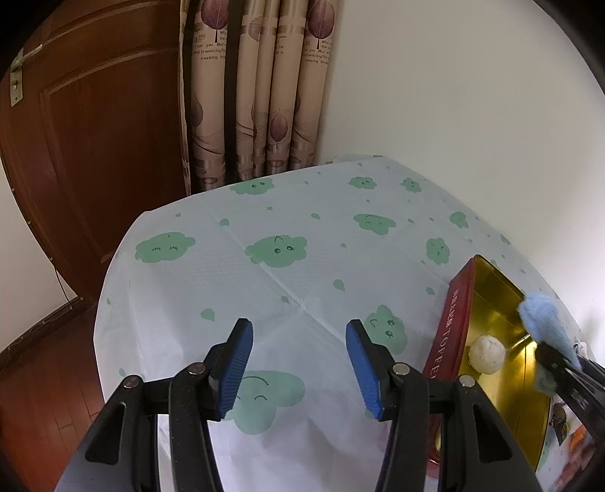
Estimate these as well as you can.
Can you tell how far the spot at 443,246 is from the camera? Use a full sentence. Seen from the camera, the spot at 443,246 lies at a depth of 31.6 cm.
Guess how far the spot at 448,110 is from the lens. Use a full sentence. The image puts the spot at 448,110 at a depth of 36.4 cm.
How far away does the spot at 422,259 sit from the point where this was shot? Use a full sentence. The estimated depth of the spot at 422,259 from the camera is 28.4 cm.
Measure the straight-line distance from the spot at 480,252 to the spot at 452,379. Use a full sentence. The spot at 480,252 and the spot at 452,379 are 32.4 cm apart.
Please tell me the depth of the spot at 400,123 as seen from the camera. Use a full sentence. The depth of the spot at 400,123 is 47.7 cm.
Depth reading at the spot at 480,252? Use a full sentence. Measured from the camera, the spot at 480,252 is 33.1 cm away.
